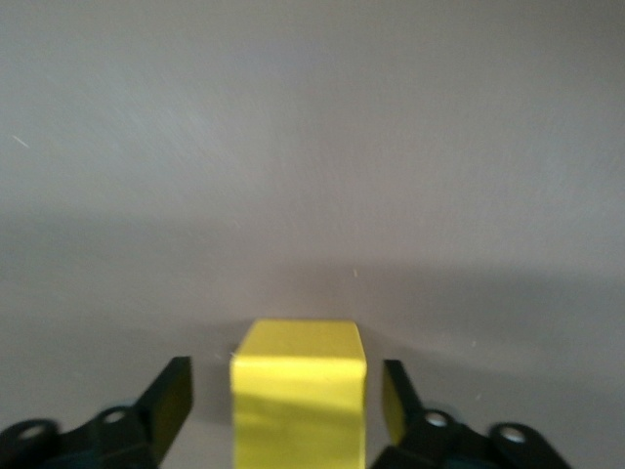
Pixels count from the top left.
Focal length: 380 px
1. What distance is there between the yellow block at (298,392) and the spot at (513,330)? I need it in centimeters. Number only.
11.0
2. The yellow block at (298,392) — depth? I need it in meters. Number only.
0.137
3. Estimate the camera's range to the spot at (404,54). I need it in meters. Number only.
0.171
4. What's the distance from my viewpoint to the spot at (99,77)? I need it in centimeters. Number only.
17.9
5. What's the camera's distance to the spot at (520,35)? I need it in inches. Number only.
6.6
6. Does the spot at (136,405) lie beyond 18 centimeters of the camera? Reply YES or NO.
NO
